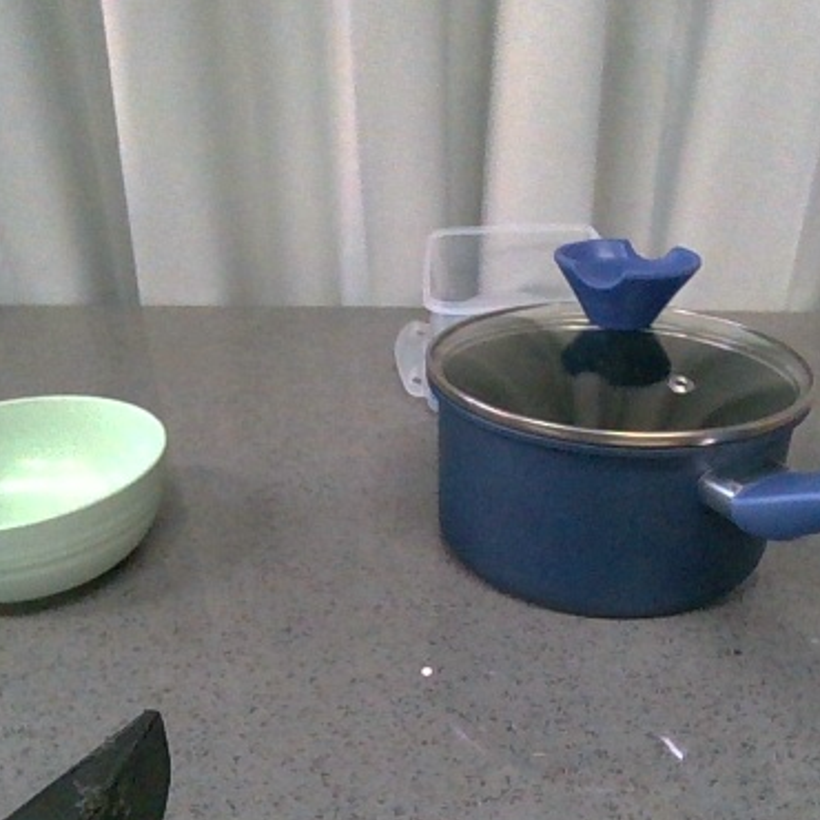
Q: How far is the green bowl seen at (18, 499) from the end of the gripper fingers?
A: Around 41.4 cm
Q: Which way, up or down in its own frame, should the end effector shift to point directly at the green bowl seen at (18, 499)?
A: Down
